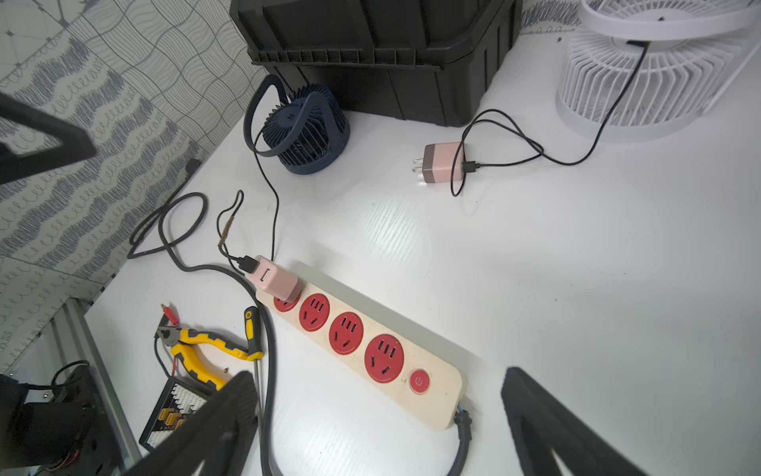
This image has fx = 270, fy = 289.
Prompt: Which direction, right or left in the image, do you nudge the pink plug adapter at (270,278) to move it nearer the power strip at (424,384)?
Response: Right.

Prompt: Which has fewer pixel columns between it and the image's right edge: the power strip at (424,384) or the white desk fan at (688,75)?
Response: The white desk fan.

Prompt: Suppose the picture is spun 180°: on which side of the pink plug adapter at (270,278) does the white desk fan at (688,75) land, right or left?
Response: Left.

